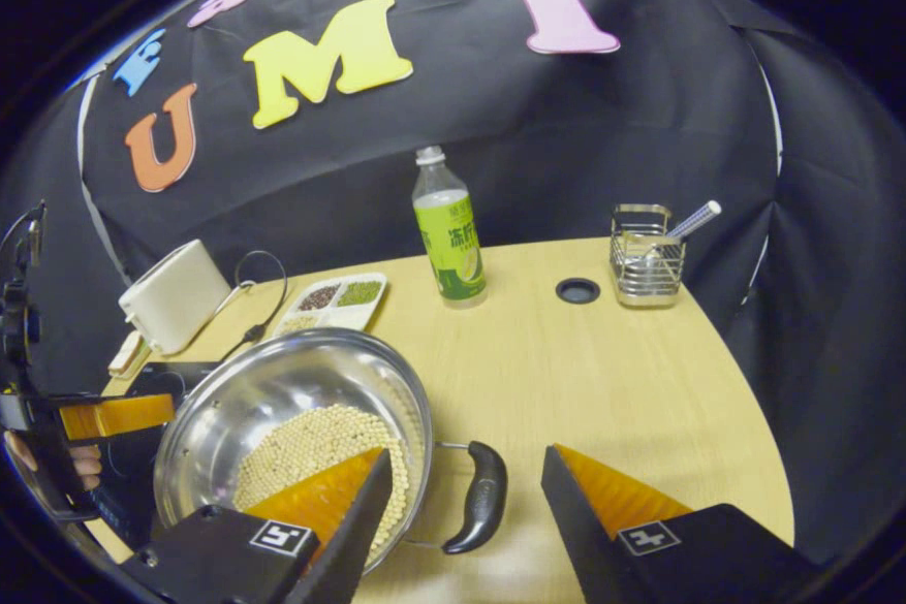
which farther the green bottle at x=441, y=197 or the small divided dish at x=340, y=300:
small divided dish
